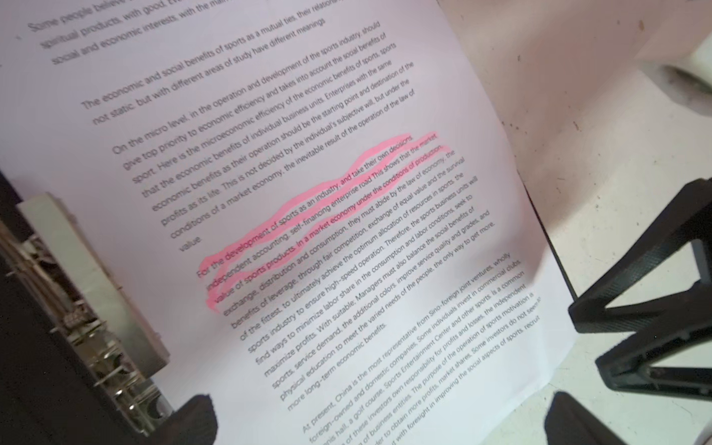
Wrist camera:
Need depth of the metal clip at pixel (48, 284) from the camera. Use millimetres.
136 mm.
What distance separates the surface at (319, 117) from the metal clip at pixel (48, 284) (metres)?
0.13 m.
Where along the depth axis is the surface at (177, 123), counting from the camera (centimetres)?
15 cm.
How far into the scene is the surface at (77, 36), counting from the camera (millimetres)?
143 mm.
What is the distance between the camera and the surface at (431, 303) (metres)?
0.19 m.
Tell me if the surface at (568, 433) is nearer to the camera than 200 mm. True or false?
True.
